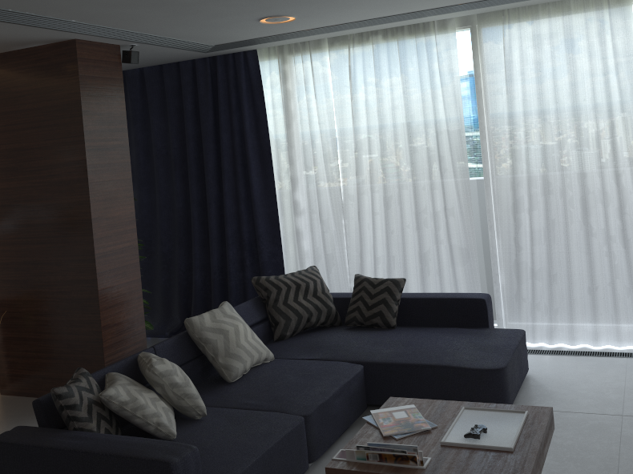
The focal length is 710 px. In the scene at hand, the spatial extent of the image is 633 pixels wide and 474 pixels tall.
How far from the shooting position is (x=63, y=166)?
5039 millimetres

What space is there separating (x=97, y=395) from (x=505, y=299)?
3.22 meters

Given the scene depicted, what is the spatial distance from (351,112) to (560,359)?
2.52 metres

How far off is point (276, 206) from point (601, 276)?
2.71 meters

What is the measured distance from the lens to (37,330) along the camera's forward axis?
536 cm

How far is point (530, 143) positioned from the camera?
524cm

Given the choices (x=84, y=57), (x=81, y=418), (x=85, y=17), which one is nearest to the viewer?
(x=81, y=418)

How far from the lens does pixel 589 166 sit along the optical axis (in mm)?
5104

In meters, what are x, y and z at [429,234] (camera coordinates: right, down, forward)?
(0.91, -0.02, 5.77)

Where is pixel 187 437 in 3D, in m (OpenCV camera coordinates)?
(-0.61, 0.94, 3.51)

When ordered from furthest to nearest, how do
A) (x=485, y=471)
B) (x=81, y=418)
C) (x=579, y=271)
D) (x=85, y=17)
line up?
(x=579, y=271), (x=85, y=17), (x=81, y=418), (x=485, y=471)

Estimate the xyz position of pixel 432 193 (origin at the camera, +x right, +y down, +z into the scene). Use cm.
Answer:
(93, -35, 566)

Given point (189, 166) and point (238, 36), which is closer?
point (238, 36)

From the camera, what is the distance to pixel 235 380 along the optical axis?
4274mm

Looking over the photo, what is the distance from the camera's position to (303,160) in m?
6.15

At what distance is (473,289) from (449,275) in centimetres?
22

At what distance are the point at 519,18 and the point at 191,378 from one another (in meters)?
3.42

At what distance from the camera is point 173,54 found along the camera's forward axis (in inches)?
235

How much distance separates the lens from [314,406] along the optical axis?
3.85 m

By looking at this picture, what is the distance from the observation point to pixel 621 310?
5162 mm

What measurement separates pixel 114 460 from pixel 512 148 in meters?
3.56

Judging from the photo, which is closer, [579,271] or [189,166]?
[579,271]

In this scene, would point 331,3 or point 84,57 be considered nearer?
point 331,3
